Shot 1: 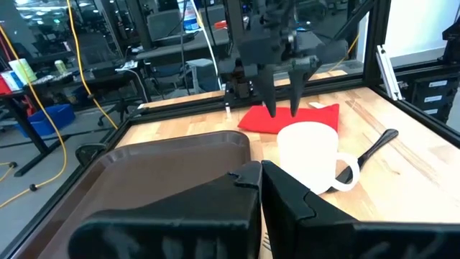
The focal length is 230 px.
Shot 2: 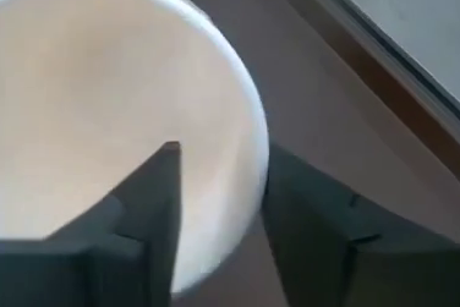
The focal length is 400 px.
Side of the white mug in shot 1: right.
